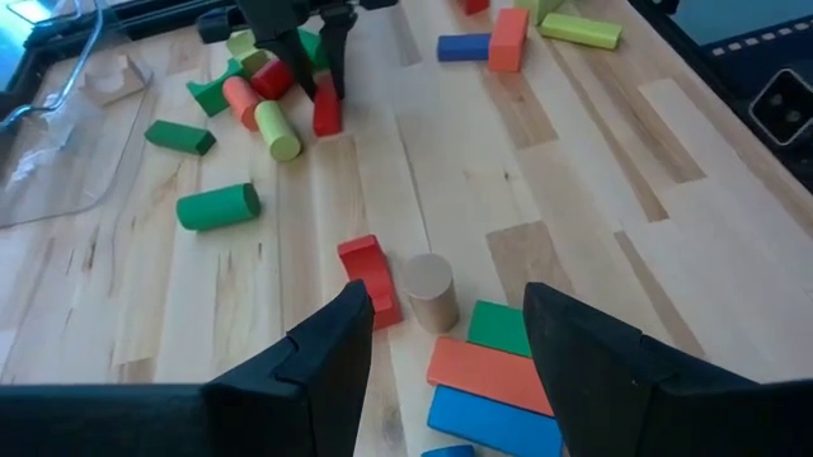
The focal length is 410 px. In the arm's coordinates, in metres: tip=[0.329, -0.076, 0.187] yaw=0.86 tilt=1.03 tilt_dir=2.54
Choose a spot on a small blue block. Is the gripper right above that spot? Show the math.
Small blue block: pixel (503, 427)
Going straight down, the gripper lands at: (478, 438)
Error right in the picture: about 0.015 m
Error up in the picture: about 0.005 m
Picture right, in the arm's axes = (cos(yaw), sin(yaw)) = (cos(0.86), sin(0.86)) = (0.652, 0.758)
Picture up, in the arm's axes = (-sin(yaw), cos(yaw)) = (-0.758, 0.652)
Move = error right * picture right + error up * picture up = 0.015 * (0.652, 0.758) + 0.005 * (-0.758, 0.652) = (0.006, 0.015) m
New position = tip + move = (0.329, -0.076) + (0.006, 0.015) = (0.335, -0.061) m
Length of the move = sqrt(0.006^2 + 0.015^2) = 0.016 m
Lined up (within 0.02 m)? 0.016 < 0.02, so yes
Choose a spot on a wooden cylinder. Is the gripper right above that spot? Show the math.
Wooden cylinder: pixel (427, 272)
Going straight down, the gripper lands at: (478, 438)
Error right in the picture: about -0.019 m
Error up in the picture: about 0.080 m
Picture right, in the arm's axes = (cos(yaw), sin(yaw)) = (cos(0.86), sin(0.86)) = (0.652, 0.758)
Picture up, in the arm's axes = (-sin(yaw), cos(yaw)) = (-0.758, 0.652)
Move = error right * picture right + error up * picture up = -0.019 * (0.652, 0.758) + 0.080 * (-0.758, 0.652) = (-0.073, 0.038) m
New position = tip + move = (0.329, -0.076) + (-0.073, 0.038) = (0.256, -0.038) m
Length of the move = sqrt((-0.073)^2 + 0.038^2) = 0.082 m
Lined up (within 0.02 m)? 0.082 >= 0.02, so no
